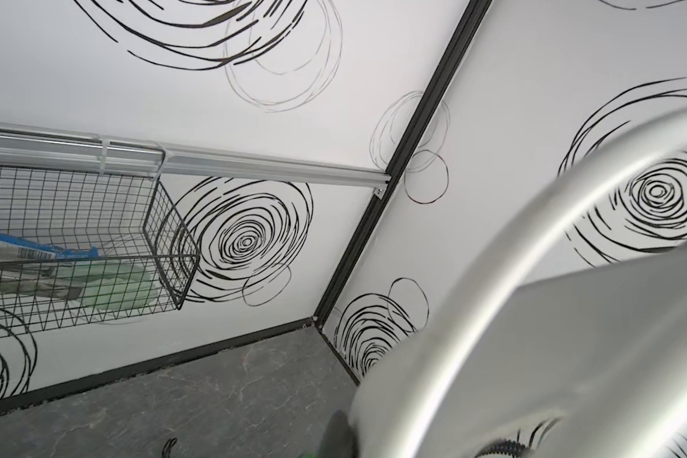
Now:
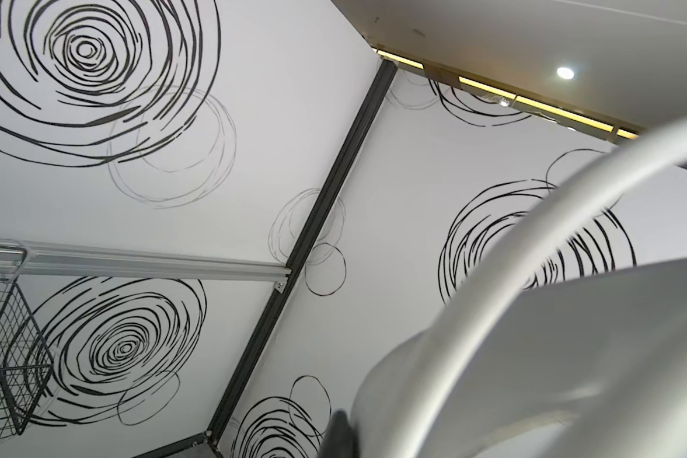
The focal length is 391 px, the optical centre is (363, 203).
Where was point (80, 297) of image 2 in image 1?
[208, 195]
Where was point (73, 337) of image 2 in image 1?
[205, 229]
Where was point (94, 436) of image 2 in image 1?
[225, 312]
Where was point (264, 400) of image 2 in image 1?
[364, 295]
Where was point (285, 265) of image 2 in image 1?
[385, 171]
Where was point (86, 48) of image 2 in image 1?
out of view
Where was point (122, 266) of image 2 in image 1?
[241, 168]
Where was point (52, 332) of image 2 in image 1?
[189, 224]
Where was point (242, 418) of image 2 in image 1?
[344, 309]
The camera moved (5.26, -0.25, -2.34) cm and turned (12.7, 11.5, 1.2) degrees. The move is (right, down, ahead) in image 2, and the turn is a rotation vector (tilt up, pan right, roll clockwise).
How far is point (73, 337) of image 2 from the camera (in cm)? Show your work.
Same point in image 1: (205, 229)
Lens distortion: small, but non-square pixels can throw off triangulation
Estimated depth ~ 62.6 cm
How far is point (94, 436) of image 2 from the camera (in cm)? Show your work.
Same point in image 1: (225, 312)
Lens distortion: small, but non-square pixels can throw off triangulation
Estimated depth ~ 72.5 cm
